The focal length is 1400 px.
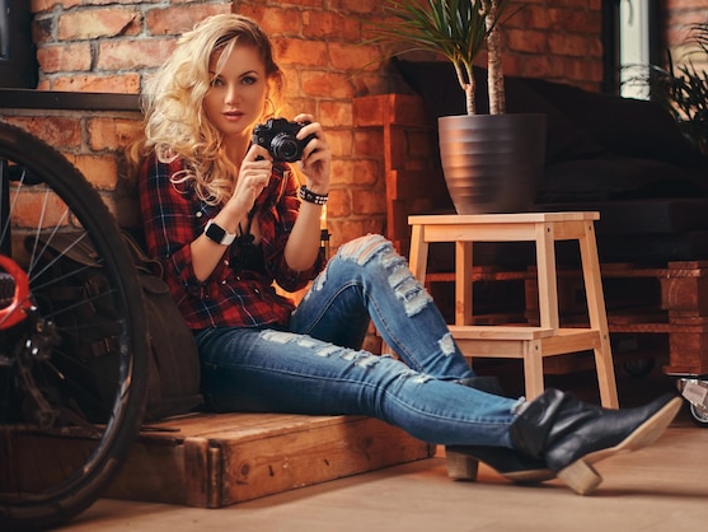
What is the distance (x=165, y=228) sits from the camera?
2721mm

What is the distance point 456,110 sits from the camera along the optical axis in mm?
3795

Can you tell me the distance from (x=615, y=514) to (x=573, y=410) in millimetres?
212

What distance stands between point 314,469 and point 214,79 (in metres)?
0.81

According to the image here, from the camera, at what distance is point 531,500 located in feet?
7.83

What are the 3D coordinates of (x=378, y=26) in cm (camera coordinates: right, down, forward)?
(7, -66, 385)

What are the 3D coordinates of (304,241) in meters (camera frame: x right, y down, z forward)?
(-0.10, -0.05, 2.84)

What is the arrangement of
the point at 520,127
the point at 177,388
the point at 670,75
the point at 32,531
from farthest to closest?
the point at 670,75 → the point at 520,127 → the point at 177,388 → the point at 32,531

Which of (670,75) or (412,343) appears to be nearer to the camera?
(412,343)

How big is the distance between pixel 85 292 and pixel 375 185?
4.82 feet

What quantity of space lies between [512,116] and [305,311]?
762 millimetres

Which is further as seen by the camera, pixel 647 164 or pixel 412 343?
pixel 647 164

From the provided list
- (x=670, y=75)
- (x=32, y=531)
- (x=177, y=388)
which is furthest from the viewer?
(x=670, y=75)

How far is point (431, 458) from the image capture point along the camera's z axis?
2887 mm

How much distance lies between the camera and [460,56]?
11.2 ft

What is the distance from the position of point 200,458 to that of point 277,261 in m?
0.64

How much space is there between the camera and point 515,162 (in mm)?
3240

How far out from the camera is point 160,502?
243 cm

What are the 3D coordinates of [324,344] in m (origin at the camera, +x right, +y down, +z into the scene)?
(-0.06, 0.15, 2.65)

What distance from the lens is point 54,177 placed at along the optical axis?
7.43 feet

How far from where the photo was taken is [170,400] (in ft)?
8.43

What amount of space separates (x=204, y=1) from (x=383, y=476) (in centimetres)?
131

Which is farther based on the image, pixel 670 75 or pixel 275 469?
pixel 670 75
